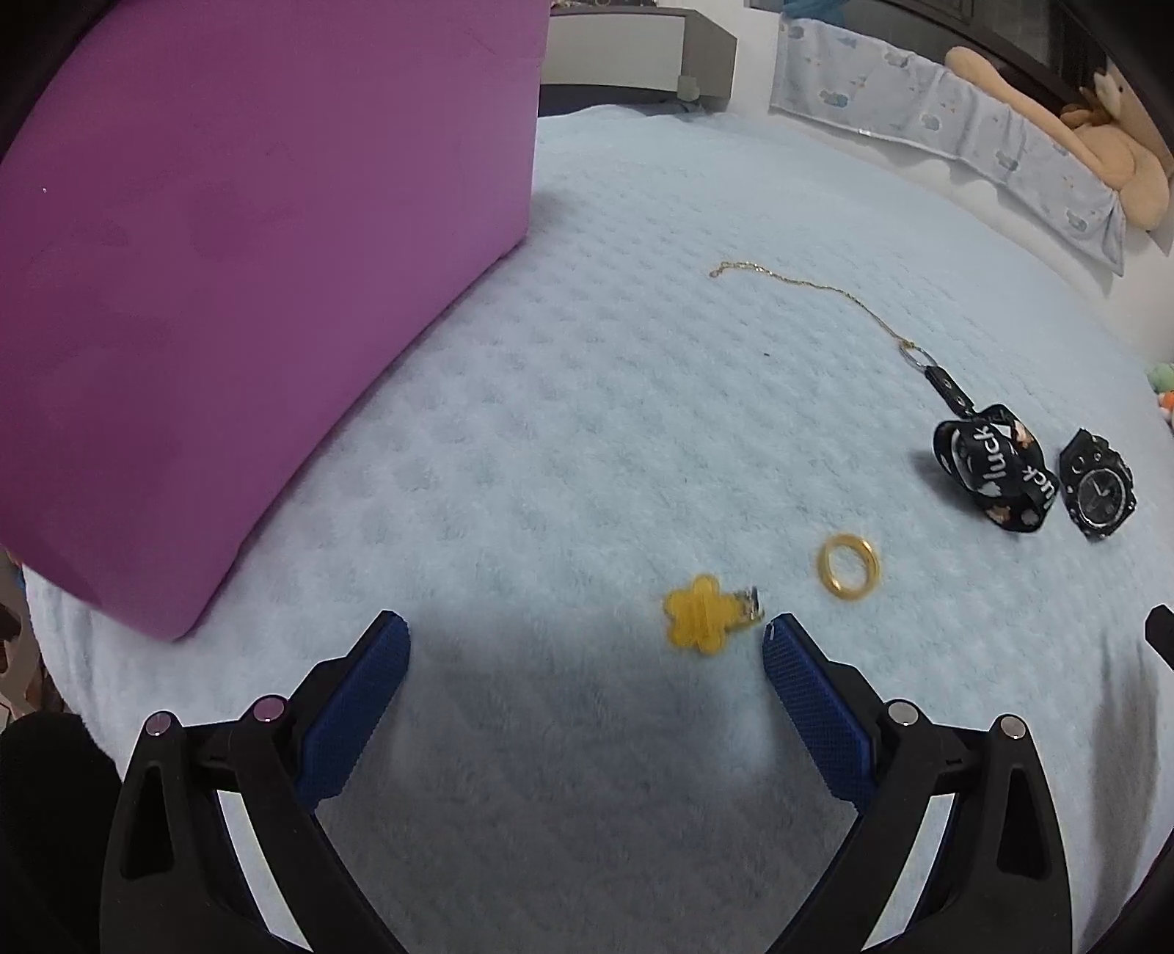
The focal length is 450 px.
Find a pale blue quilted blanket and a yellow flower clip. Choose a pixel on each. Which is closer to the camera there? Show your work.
Pale blue quilted blanket: pixel (588, 352), depth ~ 18.2 cm
Yellow flower clip: pixel (699, 622), depth ~ 11.1 cm
Comparison: 11.1 < 18.2
Answer: yellow flower clip
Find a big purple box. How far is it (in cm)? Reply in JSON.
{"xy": [243, 279], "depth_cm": 8.2}
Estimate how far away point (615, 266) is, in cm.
23.2
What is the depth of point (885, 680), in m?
0.10
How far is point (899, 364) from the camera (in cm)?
19.6
